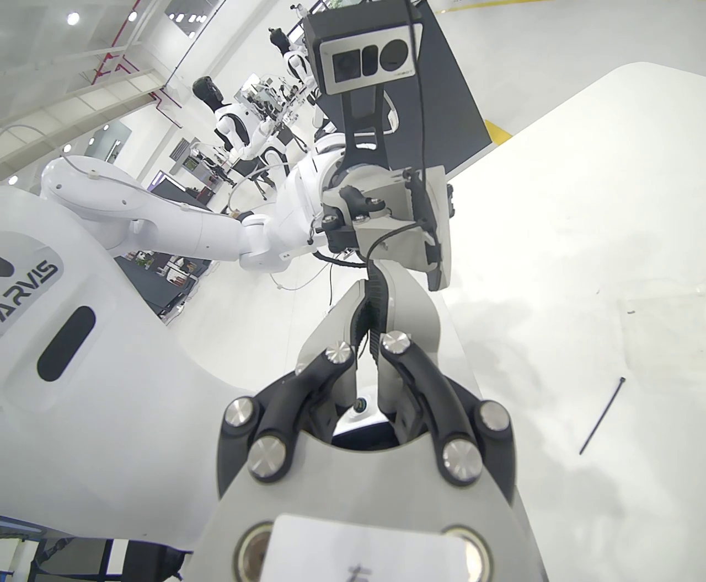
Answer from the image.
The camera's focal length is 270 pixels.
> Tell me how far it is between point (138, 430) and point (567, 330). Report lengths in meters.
0.51 m
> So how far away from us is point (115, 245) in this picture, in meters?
I'd say 0.35 m.
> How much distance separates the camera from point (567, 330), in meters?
Around 0.34 m.
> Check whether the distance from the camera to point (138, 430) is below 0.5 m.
yes
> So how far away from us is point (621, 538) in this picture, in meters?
0.22 m or so.
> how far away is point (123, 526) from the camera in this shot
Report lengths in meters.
Around 0.24 m.
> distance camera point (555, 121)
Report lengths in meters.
About 0.56 m.
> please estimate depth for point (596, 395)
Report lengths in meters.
About 0.29 m from the camera.
